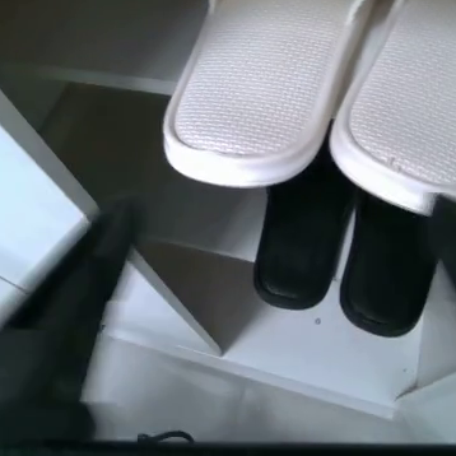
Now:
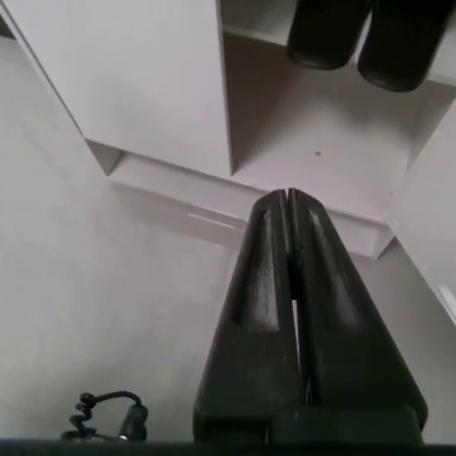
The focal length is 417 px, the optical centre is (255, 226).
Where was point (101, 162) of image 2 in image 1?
hidden
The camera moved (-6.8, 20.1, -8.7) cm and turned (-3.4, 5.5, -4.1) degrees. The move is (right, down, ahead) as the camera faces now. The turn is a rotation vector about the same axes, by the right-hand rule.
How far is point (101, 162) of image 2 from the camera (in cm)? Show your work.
In image 1: hidden, so can't triangulate
Estimated depth ≈ 81.8 cm
